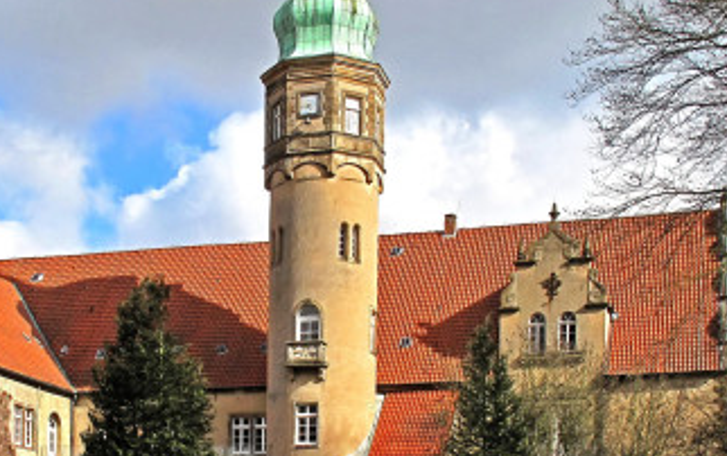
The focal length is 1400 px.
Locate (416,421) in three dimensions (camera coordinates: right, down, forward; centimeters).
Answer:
(148, 541, 3944)

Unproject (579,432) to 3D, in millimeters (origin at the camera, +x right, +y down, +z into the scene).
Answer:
(5178, 4925, 34153)

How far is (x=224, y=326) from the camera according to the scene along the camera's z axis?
141 ft

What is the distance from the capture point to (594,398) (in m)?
35.0

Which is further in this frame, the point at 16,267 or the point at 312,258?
the point at 16,267

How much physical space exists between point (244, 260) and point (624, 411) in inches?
573

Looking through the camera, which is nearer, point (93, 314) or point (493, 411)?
point (493, 411)

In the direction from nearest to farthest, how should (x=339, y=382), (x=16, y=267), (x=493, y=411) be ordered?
(x=493, y=411), (x=339, y=382), (x=16, y=267)

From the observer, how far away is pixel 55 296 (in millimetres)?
44996

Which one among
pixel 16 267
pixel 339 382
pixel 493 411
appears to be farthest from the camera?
pixel 16 267

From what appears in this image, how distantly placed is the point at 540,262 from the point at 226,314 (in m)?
10.1

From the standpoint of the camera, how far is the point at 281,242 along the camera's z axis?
39837 millimetres

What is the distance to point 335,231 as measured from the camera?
39.3 m

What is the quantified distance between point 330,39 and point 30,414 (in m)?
13.8

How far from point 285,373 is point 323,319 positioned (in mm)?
1869

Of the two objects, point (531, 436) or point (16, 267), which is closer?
point (531, 436)

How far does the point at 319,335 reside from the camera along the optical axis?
3904cm

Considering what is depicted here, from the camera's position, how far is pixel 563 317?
39.4m

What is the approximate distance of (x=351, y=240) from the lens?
3972 centimetres

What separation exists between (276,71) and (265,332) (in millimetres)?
7964

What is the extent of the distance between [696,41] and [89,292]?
34700 millimetres

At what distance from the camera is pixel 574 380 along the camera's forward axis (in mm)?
35425

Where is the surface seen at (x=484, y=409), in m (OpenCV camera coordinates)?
(2.59, 3.91, 30.36)
